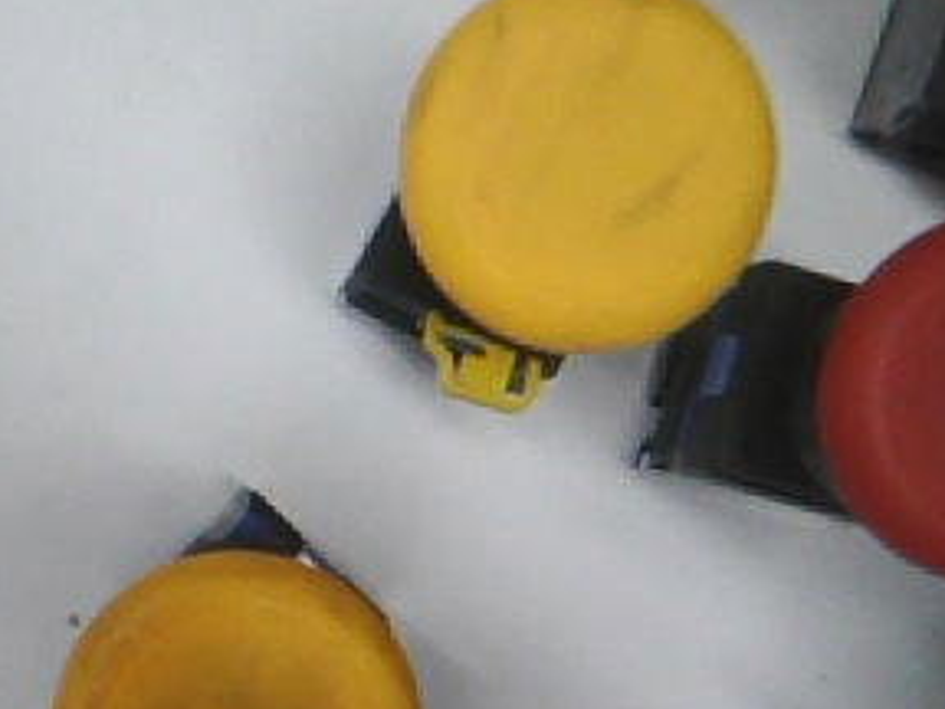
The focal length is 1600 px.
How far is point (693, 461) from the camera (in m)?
0.211
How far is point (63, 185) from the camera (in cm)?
23.3
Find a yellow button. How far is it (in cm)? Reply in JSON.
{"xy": [592, 142], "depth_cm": 16.1}
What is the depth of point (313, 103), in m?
0.233
